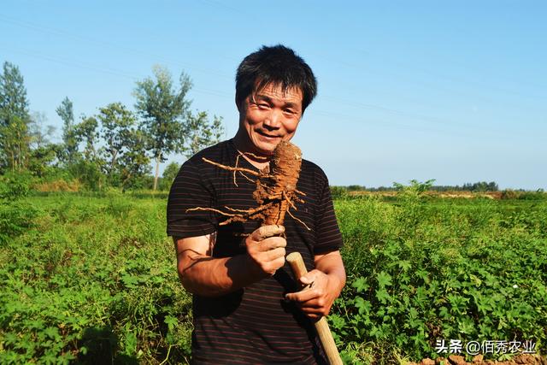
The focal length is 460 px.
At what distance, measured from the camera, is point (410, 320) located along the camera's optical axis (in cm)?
382

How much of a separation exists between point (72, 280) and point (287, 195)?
11.2ft

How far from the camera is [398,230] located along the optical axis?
18.1 feet

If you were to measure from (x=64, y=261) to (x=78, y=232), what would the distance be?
6.39 ft

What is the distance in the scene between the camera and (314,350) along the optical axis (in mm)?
1633

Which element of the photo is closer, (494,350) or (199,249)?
(199,249)

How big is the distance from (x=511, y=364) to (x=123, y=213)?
9.01 meters

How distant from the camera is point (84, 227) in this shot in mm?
8555

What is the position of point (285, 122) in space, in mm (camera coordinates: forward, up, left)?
(1655, 214, -41)

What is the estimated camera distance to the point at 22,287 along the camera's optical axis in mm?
3980

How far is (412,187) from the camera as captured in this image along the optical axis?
5.58 m

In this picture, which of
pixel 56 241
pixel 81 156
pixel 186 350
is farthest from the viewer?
pixel 81 156

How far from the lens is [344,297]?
13.4 feet

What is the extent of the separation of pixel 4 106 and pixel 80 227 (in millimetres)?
43969

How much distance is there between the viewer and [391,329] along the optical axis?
3.85 m

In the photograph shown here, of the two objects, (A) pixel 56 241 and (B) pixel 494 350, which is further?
(A) pixel 56 241

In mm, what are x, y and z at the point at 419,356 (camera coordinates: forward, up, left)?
(3799, -1421, -1194)

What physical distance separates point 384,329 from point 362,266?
630mm

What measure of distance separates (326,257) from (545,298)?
3.50 m

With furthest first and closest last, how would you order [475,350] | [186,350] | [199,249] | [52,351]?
[475,350], [186,350], [52,351], [199,249]

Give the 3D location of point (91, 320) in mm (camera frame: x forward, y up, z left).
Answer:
(3293, -983, 1296)

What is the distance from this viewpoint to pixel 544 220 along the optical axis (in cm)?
953

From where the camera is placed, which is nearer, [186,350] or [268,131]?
[268,131]
